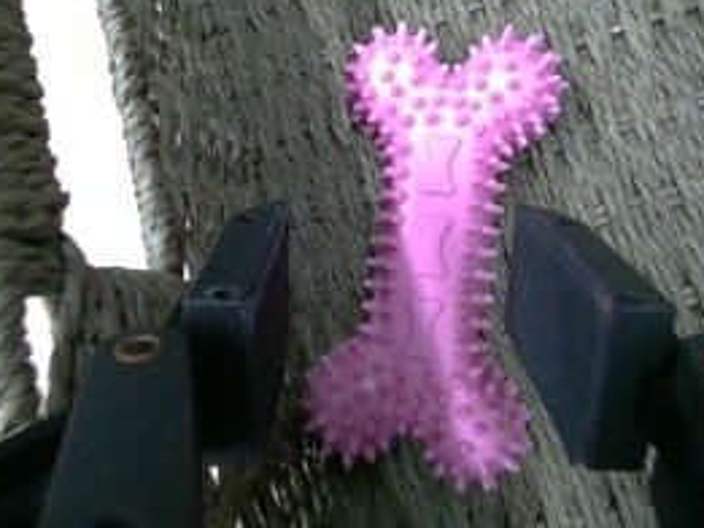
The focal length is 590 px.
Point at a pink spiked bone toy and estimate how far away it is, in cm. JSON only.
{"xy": [411, 381], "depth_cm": 14.5}
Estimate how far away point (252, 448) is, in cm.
7.5
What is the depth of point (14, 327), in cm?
7.1
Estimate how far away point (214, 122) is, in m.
0.165
